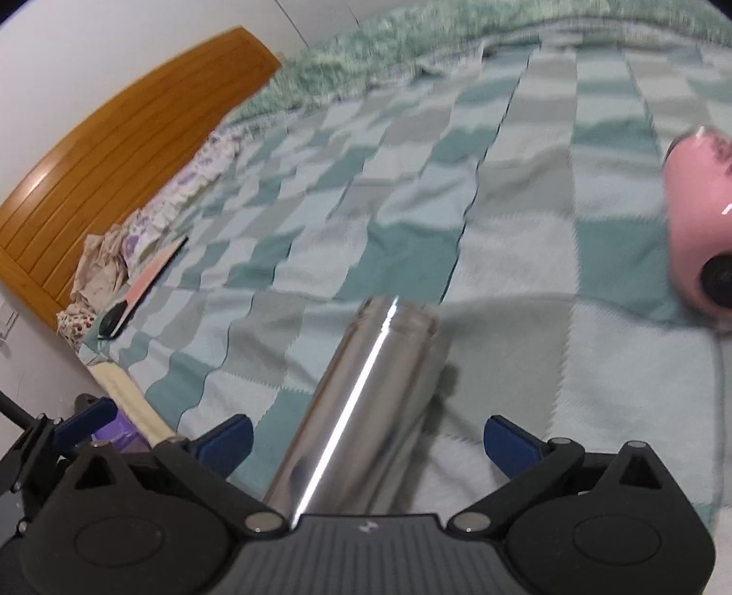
Checking: how far is the steel cup from my camera right now? Reply in plain English. Don't guess: give "N/A" if it isn't shown.
The steel cup lies at roughly 6.7in from the camera.

Which is further off, the spot at (x=530, y=162) or the spot at (x=431, y=34)? Reply in plain English.
As for the spot at (x=530, y=162) and the spot at (x=431, y=34), the farther away is the spot at (x=431, y=34).

how far is it the spot at (x=472, y=372) to the spot at (x=307, y=294)
Reply in plain English.
Measured in 3D, the distance from the spot at (x=472, y=372) to the spot at (x=307, y=294) is 7.2in.

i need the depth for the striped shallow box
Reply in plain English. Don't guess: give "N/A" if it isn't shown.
N/A

